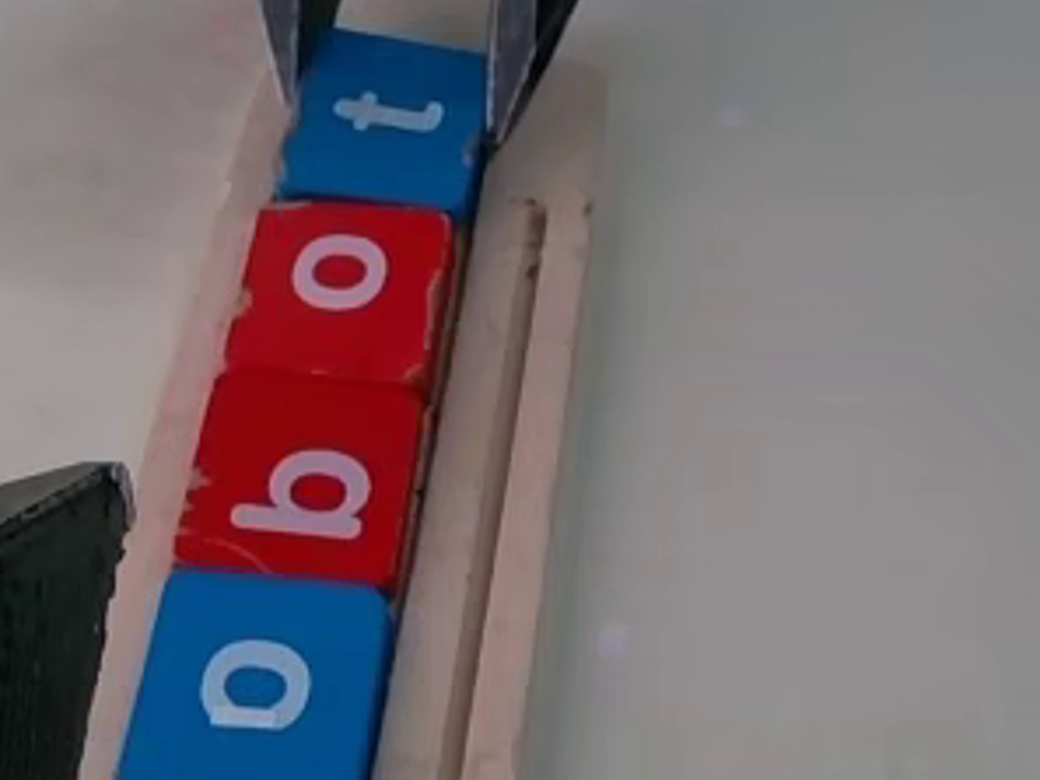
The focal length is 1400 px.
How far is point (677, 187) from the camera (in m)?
0.227
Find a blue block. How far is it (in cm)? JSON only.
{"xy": [264, 669], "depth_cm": 18.1}
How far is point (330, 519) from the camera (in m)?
0.190
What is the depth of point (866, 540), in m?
0.197
